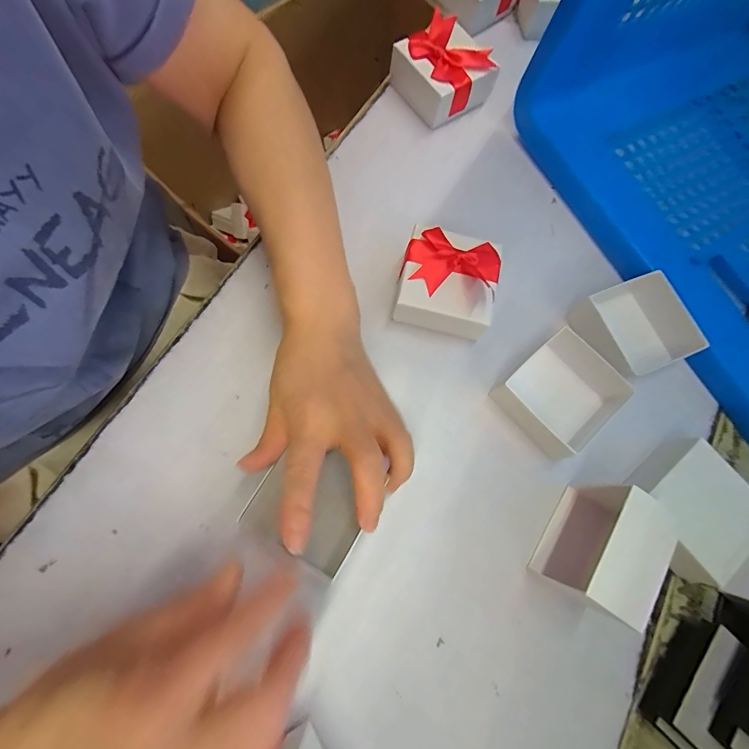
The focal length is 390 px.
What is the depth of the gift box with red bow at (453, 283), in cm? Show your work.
Opposite edges: (460, 235), (436, 332)
Physical size ≈ 7.7 cm
Size in the image = √((460 - 436)² + (332 - 235)²) = 100 px
Depth = focal length × physical size / size in the image = 390 × 7.7 / 100 = 30.0 cm
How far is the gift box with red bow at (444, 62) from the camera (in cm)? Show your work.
Opposite edges: (411, 34), (476, 108)
Physical size ≈ 9.1 cm
Size in the image = √((476 - 411)² + (108 - 34)²) = 98 px
Depth = focal length × physical size / size in the image = 390 × 9.1 / 98 = 36.2 cm
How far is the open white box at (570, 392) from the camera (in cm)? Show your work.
Opposite edges: (524, 433), (602, 356)
Physical size ≈ 7.9 cm
Size in the image = √((602 - 524)² + (433 - 356)²) = 110 px
Depth = focal length × physical size / size in the image = 390 × 7.9 / 110 = 28.0 cm
